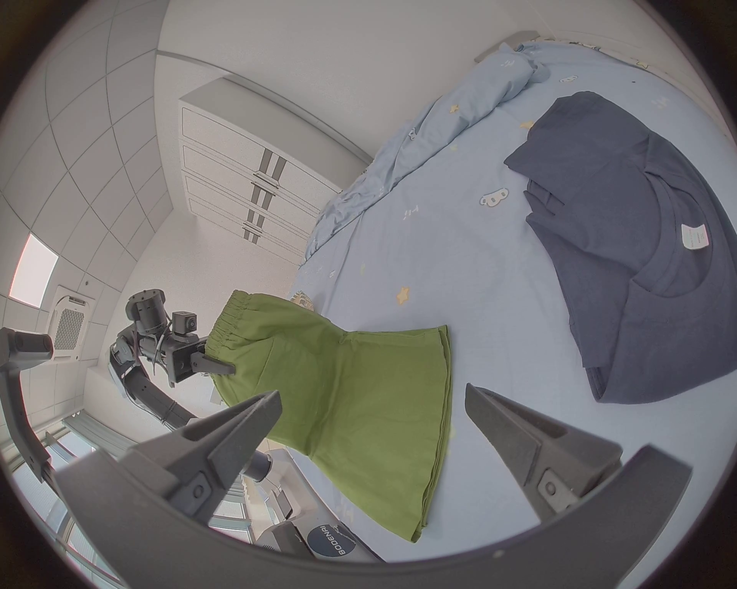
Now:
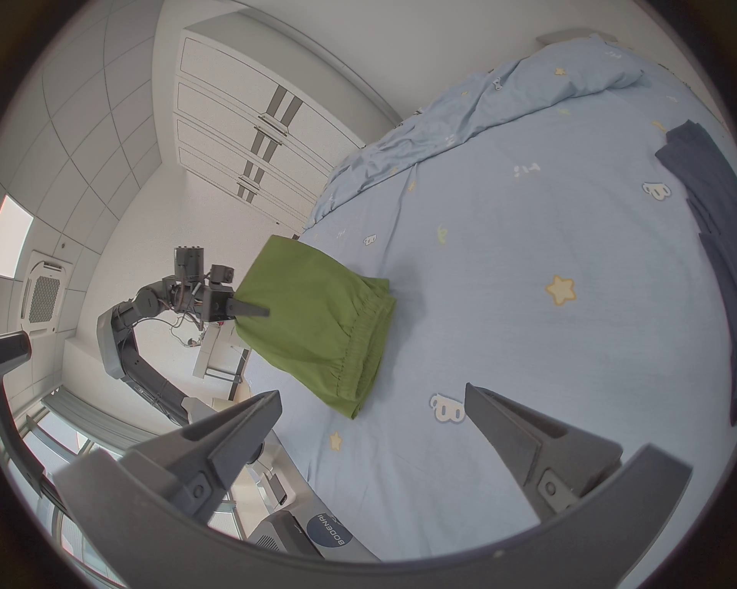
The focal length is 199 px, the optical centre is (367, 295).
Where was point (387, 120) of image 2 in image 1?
[362, 163]
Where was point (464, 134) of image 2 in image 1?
[389, 185]
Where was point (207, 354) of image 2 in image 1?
hidden
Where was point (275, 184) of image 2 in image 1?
[275, 227]
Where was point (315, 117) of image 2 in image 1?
[299, 173]
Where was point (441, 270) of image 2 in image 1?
[356, 292]
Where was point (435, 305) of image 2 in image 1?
[350, 314]
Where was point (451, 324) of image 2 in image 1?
[354, 324]
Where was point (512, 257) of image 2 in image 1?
[386, 279]
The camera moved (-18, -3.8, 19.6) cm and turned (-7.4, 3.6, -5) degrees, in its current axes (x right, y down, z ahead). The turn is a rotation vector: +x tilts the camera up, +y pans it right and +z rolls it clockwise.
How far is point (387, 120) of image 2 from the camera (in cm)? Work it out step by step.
Same point in image 1: (362, 163)
Lens distortion: too large to triangulate
Depth by eye ≈ 119.6 cm
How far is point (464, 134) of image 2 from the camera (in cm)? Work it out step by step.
Same point in image 1: (389, 185)
Lens distortion: too large to triangulate
Depth by eye ≈ 40.3 cm
